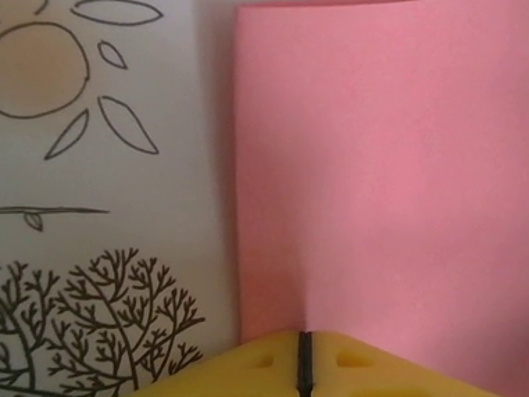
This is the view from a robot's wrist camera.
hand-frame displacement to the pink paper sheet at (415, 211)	right by 2.0 centimetres, up by 1.9 centimetres, forward by 1.6 centimetres
